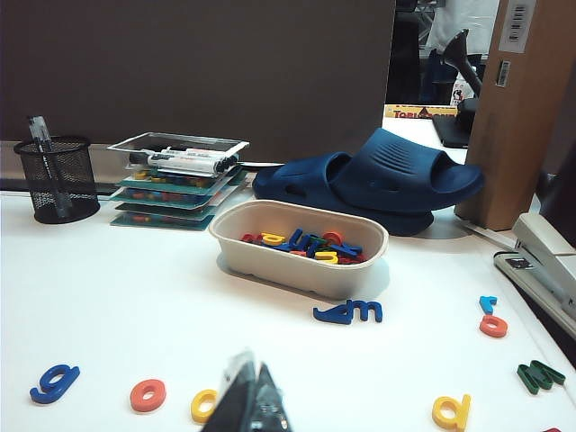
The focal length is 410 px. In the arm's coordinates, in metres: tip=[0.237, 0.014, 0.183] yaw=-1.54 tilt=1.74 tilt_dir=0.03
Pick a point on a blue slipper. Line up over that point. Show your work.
Blue slipper: at (397, 175)
Where the gripper would land: below the picture
Error right in the picture ≈ 0.131 m
Error up in the picture ≈ 0.413 m
Picture right, in the arm's axes = (cos(yaw), sin(yaw)) = (cos(-1.54), sin(-1.54)) = (0.031, -1.000)
Picture up, in the arm's axes = (-sin(yaw), cos(yaw)) = (1.000, 0.031)
Move = error right × picture right + error up × picture up = 0.131 × (0.031, -1.000) + 0.413 × (1.000, 0.031) = (0.417, -0.118) m
New position = tip + move = (0.237, 0.014) + (0.417, -0.118) = (0.654, -0.104) m
Length of the move = √(0.417² + (-0.118)²) = 0.433 m
Lined up already (within 0.02 m)? 0.433 ≥ 0.02, so no
